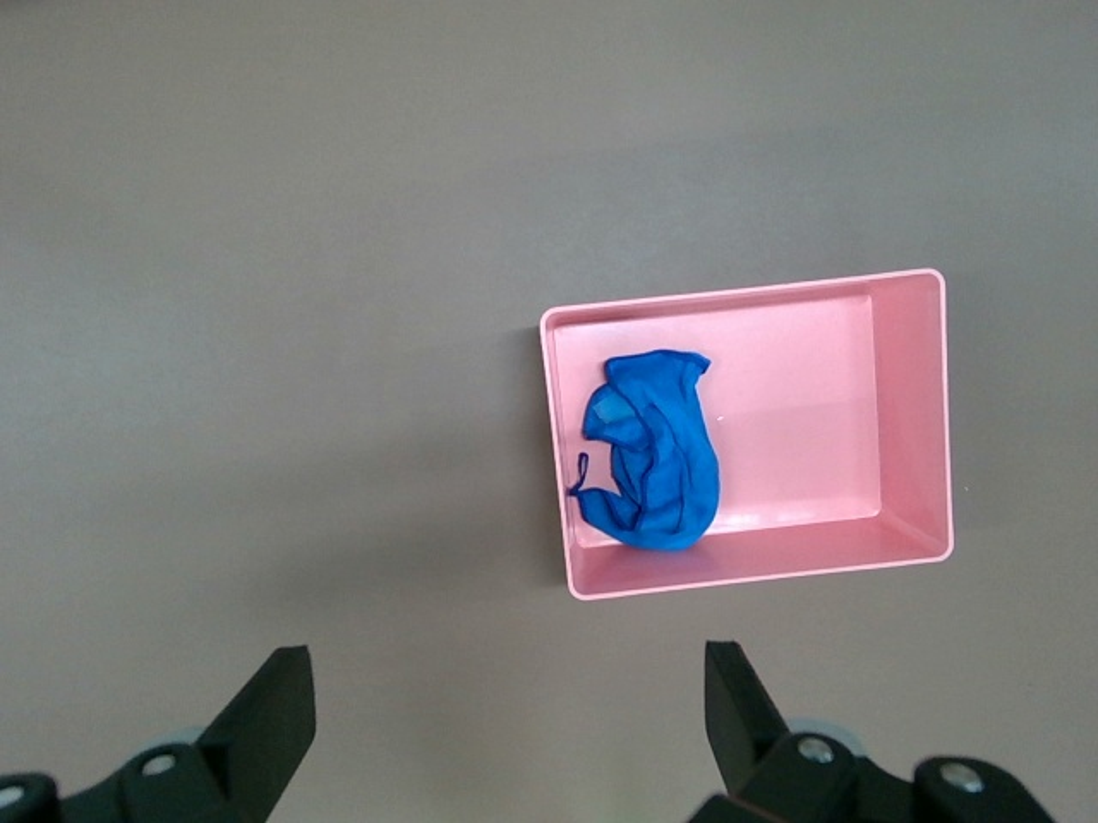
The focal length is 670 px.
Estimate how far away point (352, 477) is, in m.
0.641
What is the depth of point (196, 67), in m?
0.592
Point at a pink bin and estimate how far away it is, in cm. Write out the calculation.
Location: (826, 402)
Endpoints: (557, 455), (946, 414)
Apparent size = √((946 − 557)² + (455 − 414)²) = 391 px
Actual size ≈ 33.6 cm
Depth = focal length × actual size ÷ apparent size = 670 × 33.6 ÷ 391 = 57.6 cm
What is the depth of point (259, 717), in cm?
12.3
